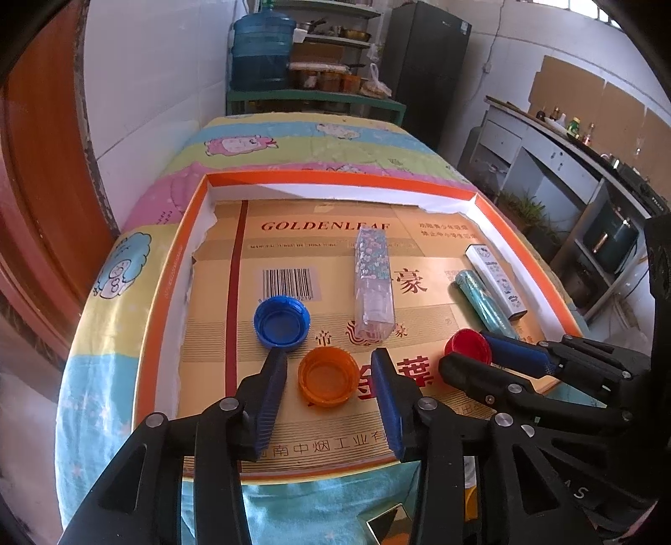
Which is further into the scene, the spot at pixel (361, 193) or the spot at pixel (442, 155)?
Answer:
the spot at pixel (442, 155)
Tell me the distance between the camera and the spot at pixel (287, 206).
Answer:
approximately 23.2 cm
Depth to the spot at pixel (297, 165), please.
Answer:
approximately 30.5 cm
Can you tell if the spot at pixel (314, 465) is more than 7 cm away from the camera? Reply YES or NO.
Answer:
YES
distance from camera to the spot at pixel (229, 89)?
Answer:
approximately 79.8 cm
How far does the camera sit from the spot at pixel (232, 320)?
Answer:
approximately 14.5 cm
